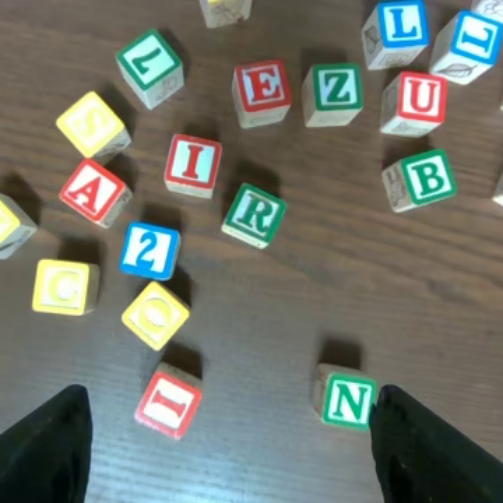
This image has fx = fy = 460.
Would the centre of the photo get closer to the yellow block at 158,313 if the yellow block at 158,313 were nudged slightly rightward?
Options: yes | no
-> yes
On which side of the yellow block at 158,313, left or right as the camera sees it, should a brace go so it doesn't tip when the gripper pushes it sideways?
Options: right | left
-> left
